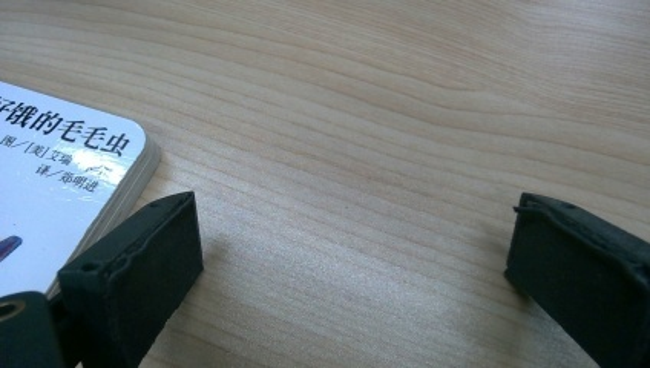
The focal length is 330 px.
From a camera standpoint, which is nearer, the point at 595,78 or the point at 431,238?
the point at 431,238

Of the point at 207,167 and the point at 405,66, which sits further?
the point at 405,66

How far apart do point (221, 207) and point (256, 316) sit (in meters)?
0.035

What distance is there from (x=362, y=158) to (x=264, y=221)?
38 mm

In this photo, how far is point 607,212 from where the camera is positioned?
10.2 cm

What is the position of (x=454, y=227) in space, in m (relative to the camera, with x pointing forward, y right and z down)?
(0.100, 0.039, 0.013)

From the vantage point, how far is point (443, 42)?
0.137 m

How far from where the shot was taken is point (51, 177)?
9.6 cm

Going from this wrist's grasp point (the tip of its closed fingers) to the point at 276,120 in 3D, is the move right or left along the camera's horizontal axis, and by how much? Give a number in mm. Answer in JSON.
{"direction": "left", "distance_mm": 26}

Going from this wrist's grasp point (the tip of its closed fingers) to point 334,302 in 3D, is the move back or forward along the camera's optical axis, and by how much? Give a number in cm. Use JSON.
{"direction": "back", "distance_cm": 2.2}

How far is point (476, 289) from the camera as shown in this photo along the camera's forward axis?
0.092m

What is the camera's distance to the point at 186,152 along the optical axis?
113mm

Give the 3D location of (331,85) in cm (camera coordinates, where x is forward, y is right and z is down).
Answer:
(12.7, 0.3, -3.8)

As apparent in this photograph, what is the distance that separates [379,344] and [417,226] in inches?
1.38

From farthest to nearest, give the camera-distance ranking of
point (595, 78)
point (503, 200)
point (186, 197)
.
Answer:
1. point (595, 78)
2. point (503, 200)
3. point (186, 197)

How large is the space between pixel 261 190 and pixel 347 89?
0.051m

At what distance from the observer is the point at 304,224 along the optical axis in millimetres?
101

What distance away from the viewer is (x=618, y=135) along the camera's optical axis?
11.5 cm

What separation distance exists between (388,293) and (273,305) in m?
0.032

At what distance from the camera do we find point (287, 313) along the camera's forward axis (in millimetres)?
89

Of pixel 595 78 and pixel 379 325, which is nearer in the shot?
pixel 379 325

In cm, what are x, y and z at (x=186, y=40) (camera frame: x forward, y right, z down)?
(13.9, -5.8, -6.0)

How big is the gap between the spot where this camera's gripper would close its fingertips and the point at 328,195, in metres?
0.010

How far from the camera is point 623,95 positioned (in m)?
0.124

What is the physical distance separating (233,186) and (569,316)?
0.302ft

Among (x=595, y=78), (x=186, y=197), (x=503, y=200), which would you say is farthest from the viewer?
(x=595, y=78)

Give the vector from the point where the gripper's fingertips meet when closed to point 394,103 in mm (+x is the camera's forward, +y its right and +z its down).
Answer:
(10, 17, -36)
